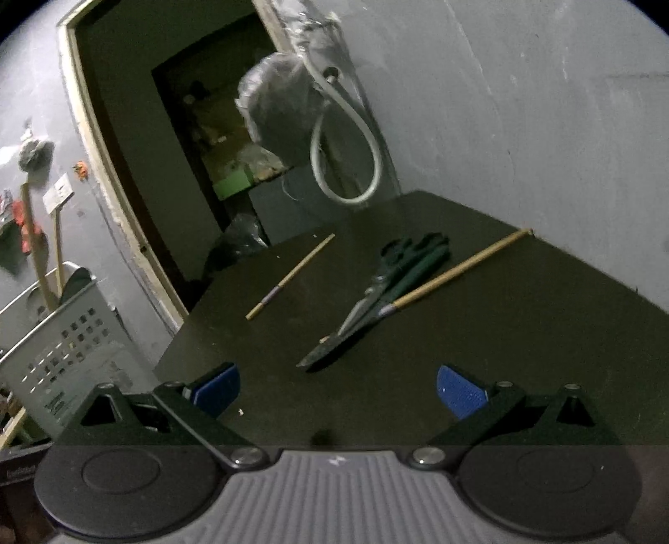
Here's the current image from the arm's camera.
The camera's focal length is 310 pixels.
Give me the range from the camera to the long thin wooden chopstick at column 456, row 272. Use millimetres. 268
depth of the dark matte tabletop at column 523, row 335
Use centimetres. 17.2
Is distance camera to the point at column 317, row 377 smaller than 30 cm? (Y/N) Y.
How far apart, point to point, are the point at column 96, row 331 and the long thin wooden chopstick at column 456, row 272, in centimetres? 30.7
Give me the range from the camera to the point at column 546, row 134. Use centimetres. 18.7
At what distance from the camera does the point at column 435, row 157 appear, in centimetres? 46.8
